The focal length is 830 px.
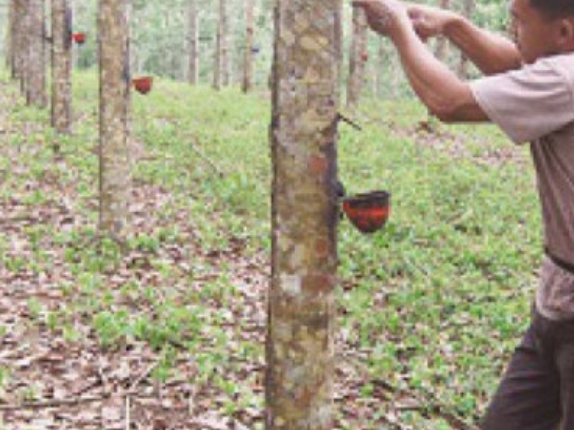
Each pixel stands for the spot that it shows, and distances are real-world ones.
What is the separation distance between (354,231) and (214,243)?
54.1 inches

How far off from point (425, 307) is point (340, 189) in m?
3.64

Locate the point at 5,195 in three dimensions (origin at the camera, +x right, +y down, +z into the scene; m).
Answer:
(-2.84, -0.19, 8.77)

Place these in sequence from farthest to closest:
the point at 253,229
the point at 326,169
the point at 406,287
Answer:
1. the point at 253,229
2. the point at 406,287
3. the point at 326,169

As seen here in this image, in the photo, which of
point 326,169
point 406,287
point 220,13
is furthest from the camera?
point 220,13

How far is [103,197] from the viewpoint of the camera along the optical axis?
7.40 meters

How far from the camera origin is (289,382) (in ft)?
10.2

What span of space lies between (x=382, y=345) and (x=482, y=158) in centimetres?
771

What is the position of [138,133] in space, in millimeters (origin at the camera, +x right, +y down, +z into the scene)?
(-2211, -1223, 12762)

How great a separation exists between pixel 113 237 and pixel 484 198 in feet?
14.6

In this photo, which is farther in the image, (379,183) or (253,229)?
(379,183)

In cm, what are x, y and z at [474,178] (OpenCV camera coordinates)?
(243, -47, 1057)

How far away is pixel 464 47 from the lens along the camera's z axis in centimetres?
327

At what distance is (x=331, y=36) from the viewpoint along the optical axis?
9.63 feet

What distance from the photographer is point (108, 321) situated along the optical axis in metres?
5.57

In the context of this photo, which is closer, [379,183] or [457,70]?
[379,183]

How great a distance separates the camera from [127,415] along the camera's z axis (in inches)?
183

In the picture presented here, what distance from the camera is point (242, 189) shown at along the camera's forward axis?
9572 millimetres

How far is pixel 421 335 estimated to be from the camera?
6000 millimetres

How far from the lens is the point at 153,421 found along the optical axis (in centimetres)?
460

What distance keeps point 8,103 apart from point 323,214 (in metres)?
13.4

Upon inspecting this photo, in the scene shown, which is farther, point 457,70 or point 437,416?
point 457,70

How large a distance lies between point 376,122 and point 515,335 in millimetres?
10376
